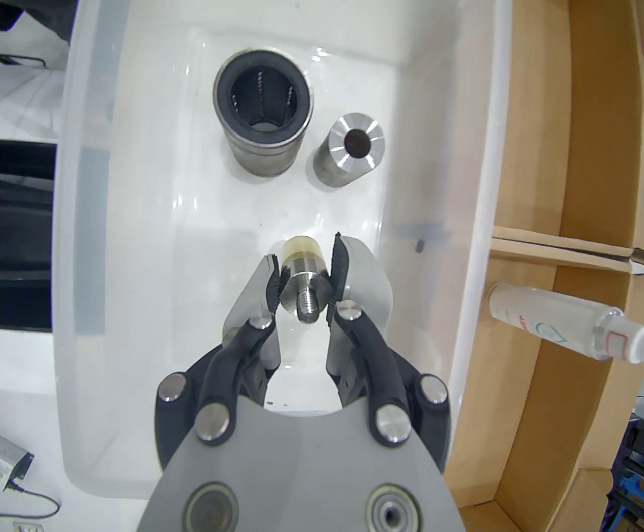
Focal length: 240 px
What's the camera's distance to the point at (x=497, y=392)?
Close to 10.2 inches.
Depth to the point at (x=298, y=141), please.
About 5.5 inches from the camera.
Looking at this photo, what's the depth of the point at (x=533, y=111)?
About 9.0 inches from the camera.
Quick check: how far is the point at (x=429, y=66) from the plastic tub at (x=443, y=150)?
I get 2.9 inches.
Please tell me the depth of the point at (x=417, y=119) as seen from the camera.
Looks like 7.1 inches.
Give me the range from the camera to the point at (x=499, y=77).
The depth is 4.5 inches.
